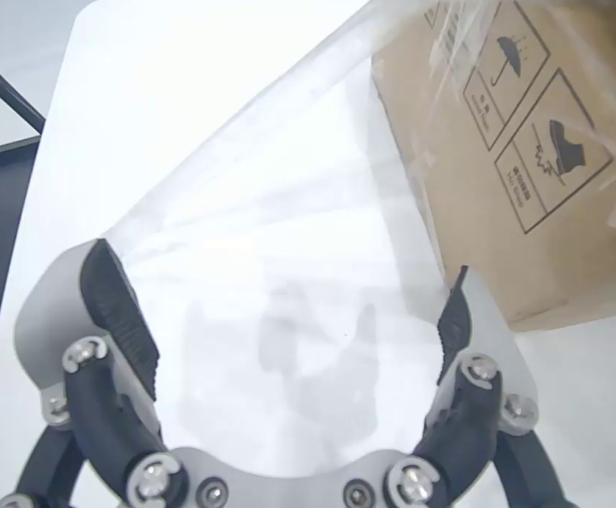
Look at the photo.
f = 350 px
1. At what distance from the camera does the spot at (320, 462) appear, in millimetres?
203
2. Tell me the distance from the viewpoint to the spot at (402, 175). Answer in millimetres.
265
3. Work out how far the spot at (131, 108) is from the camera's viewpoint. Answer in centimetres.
31.2
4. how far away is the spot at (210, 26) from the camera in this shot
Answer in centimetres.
34.4
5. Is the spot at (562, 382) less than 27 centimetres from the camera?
Yes
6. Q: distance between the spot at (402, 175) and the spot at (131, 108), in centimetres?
25.2
